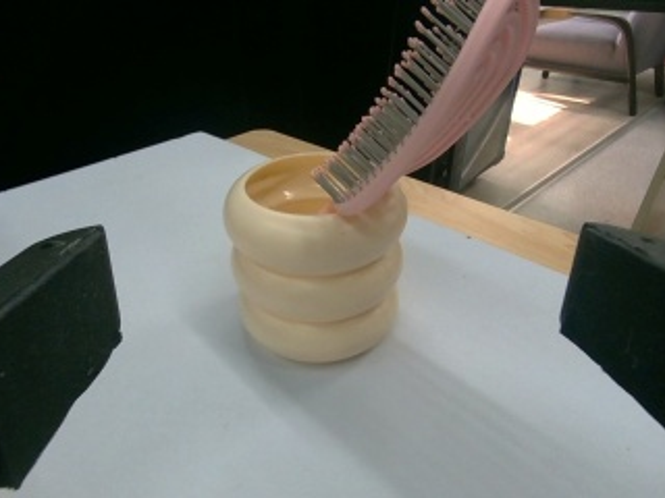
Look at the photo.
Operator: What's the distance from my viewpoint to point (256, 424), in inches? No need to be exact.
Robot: 9 inches
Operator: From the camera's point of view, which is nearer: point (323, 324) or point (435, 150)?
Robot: point (435, 150)
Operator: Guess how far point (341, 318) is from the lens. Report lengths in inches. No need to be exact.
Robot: 10 inches
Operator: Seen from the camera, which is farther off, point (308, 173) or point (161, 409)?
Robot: point (308, 173)
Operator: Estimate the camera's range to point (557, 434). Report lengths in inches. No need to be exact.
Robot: 9 inches
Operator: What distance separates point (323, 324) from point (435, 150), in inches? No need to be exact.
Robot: 4 inches
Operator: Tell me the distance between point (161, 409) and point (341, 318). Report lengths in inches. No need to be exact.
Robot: 4 inches
